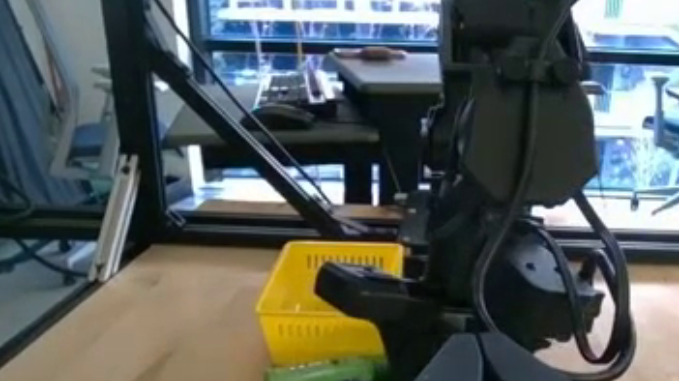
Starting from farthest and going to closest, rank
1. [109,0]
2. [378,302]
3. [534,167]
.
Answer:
1. [109,0]
2. [378,302]
3. [534,167]

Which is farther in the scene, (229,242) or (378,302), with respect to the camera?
(229,242)

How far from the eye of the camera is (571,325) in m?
0.324

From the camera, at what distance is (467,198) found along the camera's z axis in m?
0.344

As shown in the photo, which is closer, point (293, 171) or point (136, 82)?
point (136, 82)

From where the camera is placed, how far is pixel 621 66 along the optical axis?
329.5 cm

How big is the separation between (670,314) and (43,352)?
566 mm

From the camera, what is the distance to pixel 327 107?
1.176 m

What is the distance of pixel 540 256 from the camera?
13.26 inches

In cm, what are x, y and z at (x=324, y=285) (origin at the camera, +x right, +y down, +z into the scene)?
(-0.7, 5.2, 34.3)

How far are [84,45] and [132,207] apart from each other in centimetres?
279.7

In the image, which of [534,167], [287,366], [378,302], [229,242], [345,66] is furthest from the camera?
[345,66]

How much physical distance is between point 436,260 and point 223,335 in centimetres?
26.9

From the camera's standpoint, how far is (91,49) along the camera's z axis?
3.254 metres

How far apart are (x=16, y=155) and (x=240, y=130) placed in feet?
7.804

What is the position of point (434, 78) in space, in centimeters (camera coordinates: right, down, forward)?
(17.3, -19.9, 113.2)

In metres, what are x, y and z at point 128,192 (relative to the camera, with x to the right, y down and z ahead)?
(-0.231, 0.004, 0.738)

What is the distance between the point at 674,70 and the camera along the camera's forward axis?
3241mm

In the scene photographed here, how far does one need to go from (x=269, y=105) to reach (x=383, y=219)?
0.441 m

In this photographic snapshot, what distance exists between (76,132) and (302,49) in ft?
4.635

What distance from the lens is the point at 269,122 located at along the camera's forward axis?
43.43 inches

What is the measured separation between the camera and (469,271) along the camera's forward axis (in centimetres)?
34.6

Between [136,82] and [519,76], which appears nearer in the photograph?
[519,76]
